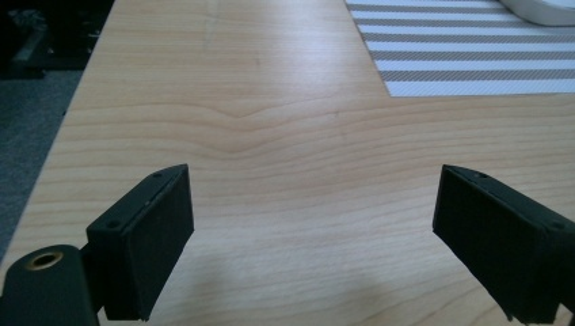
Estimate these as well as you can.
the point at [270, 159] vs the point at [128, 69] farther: point at [128, 69]
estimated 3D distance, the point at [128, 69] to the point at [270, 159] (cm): 11.1
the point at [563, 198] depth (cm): 15.2
